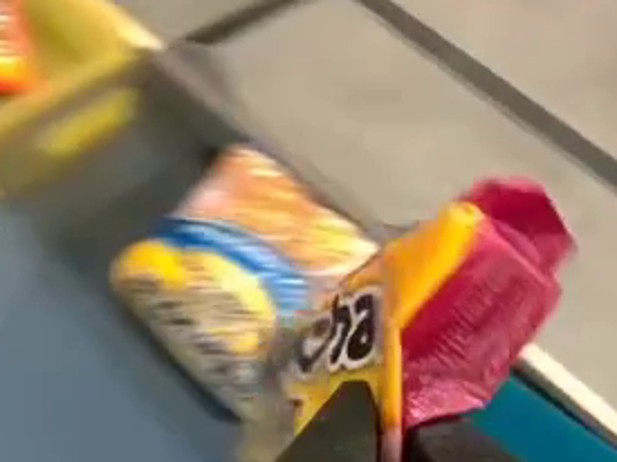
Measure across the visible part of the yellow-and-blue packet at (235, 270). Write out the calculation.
Real size ~ 10.2 cm
Opposite edges: (171, 351), (301, 187)
Size in pixels = sqrt((301 - 171)**2 + (351 - 187)**2) = 209 px
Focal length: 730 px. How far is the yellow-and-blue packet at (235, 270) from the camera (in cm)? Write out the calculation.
Depth = focal length * real size / size in pixels = 730 * 10.2 / 209 = 35.6 cm
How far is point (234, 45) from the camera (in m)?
1.726
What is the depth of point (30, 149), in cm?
35.4
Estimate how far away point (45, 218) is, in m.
0.410
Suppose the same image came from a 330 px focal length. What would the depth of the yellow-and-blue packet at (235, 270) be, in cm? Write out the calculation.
Depth = focal length * real size / size in pixels = 330 * 10.2 / 209 = 16.1 cm
